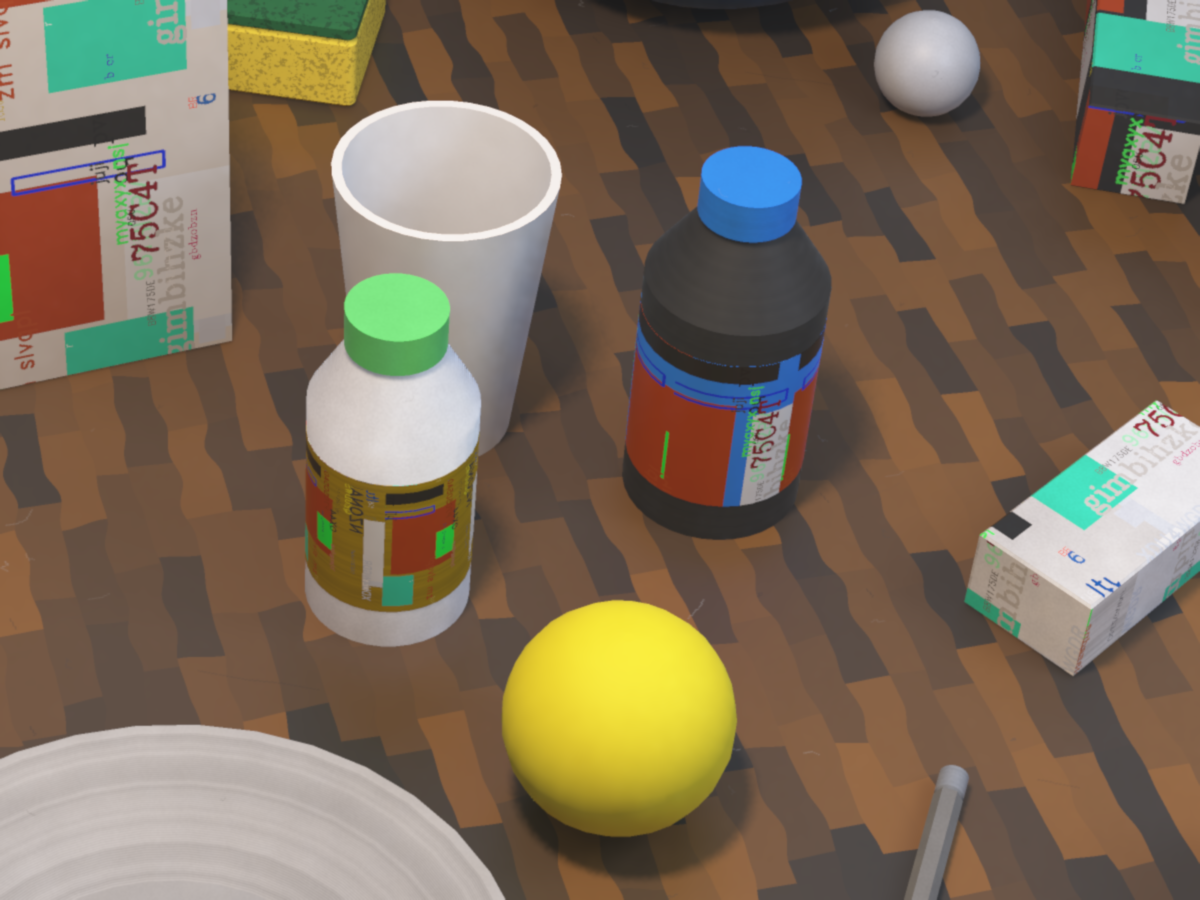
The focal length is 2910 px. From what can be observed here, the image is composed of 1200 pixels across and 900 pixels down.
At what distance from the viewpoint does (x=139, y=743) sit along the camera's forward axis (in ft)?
2.697

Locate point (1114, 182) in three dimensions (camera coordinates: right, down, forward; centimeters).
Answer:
(19.1, -9.9, 107.7)

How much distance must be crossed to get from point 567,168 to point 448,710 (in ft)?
0.891

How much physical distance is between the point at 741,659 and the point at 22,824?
0.224m

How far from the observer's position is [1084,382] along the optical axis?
100.0cm

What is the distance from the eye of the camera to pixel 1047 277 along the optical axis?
3.416ft

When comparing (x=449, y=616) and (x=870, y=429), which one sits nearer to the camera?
(x=449, y=616)

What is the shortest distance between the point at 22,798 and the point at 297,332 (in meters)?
0.233

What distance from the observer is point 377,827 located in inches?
31.90

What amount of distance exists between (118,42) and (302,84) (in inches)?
7.83

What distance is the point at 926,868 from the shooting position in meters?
0.826

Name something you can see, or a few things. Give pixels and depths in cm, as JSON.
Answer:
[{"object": "bottle", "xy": [391, 469], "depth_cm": 83.5}, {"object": "cup", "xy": [454, 194], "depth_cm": 93.8}]

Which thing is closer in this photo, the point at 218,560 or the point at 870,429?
the point at 218,560

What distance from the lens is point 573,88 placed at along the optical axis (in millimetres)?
1104

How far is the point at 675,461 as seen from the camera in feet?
2.991

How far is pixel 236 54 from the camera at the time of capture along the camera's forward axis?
3.521 ft

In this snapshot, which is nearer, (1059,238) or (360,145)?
(360,145)

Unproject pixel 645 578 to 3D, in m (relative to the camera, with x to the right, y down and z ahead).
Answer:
(0.014, 0.040, 0.914)
